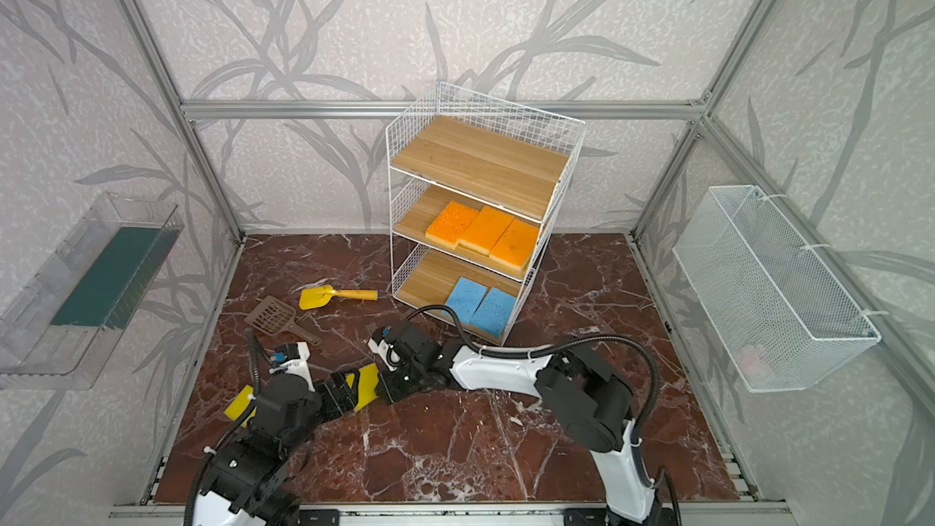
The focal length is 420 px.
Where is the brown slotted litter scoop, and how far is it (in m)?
(271, 315), 1.054 m
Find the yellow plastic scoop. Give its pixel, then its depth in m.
(315, 296), 1.077 m
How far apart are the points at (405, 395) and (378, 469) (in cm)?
15.5
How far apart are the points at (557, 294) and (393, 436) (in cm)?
55.3
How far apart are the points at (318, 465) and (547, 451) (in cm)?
45.8
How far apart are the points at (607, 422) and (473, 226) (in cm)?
46.7
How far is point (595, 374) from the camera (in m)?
0.54
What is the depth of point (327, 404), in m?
0.69
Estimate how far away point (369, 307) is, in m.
1.08
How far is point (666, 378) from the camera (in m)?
0.95
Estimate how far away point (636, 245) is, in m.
1.24
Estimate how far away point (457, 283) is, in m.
1.09
